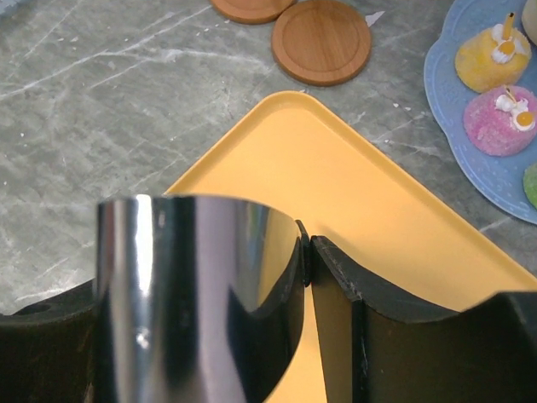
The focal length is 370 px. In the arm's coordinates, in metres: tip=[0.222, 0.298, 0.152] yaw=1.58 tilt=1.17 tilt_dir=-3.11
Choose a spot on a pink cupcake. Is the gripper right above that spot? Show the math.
Pink cupcake: at (505, 112)
Going straight down, the gripper lands at: (263, 275)
Gap right in the image ≈ 0.185 m
Gap up in the image ≈ 0.118 m
Image right, in the arm's axes = (cos(yaw), sin(yaw)) = (cos(1.58), sin(1.58)) = (-0.009, 1.000)
Image up, in the arm's axes = (-sin(yaw), cos(yaw)) = (-1.000, -0.009)
Move = gap right * image right + gap up * image up = 0.185 * (-0.009, 1.000) + 0.118 * (-1.000, -0.009) = (-0.120, 0.184) m
Goal = tip + move = (0.222, 0.298) + (-0.120, 0.184) = (0.102, 0.482) m
Distance to move = sqrt((-0.120)^2 + 0.184^2) = 0.220 m
Lined up (within 0.02 m)? 0.220 >= 0.02, so no
